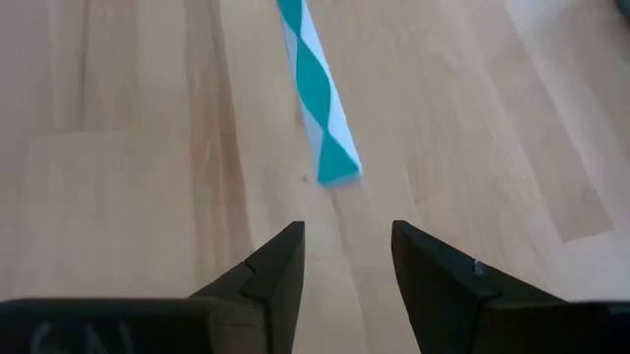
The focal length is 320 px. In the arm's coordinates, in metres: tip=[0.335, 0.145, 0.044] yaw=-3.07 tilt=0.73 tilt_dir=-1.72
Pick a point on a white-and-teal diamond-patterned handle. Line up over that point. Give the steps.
White-and-teal diamond-patterned handle: pixel (336, 155)
Spot straight below the gripper: (317, 251)
Gap right in the picture ≈ -0.007 m (measured parallel to the ground, though from here the point appears right of the landing spot)
Gap up in the picture ≈ 0.022 m
Picture right, in the arm's axes = (cos(yaw), sin(yaw)) = (cos(-3.07), sin(-3.07)) = (-0.997, -0.072)
Picture up, in the arm's axes = (-sin(yaw), cos(yaw)) = (0.072, -0.997)
Move = gap right * picture right + gap up * picture up = -0.007 * (-0.997, -0.072) + 0.022 * (0.072, -0.997) = (0.009, -0.021) m
New position = tip + move = (0.335, 0.145) + (0.009, -0.021) = (0.344, 0.124) m
Distance to move = sqrt(0.009^2 + (-0.021)^2) = 0.023 m
Lined up before the move (within 0.02 m)? 0.023 >= 0.02, so no
